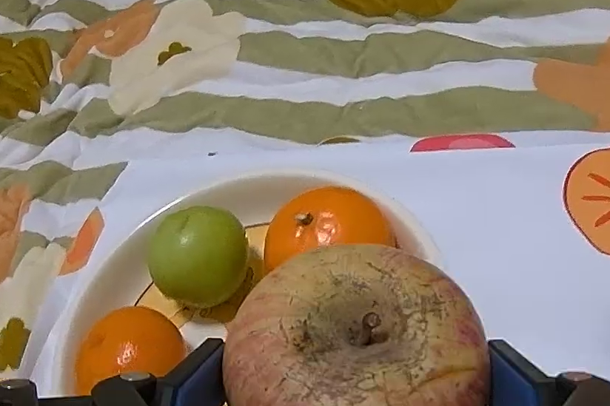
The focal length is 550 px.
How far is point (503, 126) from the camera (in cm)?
59.3
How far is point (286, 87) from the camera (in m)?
0.74
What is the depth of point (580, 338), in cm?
24.1
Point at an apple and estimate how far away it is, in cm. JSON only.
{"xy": [355, 377], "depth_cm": 10.8}
